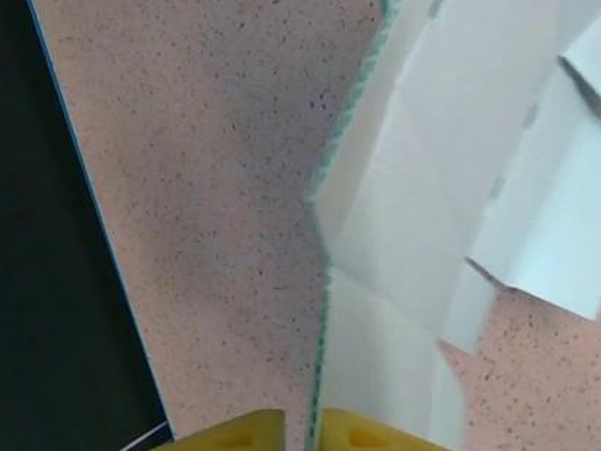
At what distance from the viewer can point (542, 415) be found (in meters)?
0.34

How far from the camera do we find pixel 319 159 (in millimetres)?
384

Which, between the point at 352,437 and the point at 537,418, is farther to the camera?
the point at 537,418

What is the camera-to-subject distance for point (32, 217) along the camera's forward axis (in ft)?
1.66

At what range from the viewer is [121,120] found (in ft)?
1.58

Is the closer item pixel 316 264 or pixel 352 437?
pixel 352 437

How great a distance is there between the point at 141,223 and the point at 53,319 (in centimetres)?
11.9

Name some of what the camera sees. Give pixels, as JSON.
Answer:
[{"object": "paper box", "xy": [467, 173]}]

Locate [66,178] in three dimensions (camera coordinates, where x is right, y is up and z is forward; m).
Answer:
(-0.226, 0.046, 0.541)

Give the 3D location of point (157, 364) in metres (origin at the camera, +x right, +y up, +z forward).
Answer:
(-0.134, -0.131, 0.530)

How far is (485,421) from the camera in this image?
1.179ft

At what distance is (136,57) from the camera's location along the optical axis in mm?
457

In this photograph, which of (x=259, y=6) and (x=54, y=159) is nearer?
(x=259, y=6)

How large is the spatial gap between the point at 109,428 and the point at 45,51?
1.181 feet

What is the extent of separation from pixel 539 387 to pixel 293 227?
18.9 centimetres

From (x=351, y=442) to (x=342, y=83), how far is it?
0.31 meters

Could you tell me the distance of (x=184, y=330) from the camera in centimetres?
49.8

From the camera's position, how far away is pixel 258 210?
0.42 meters
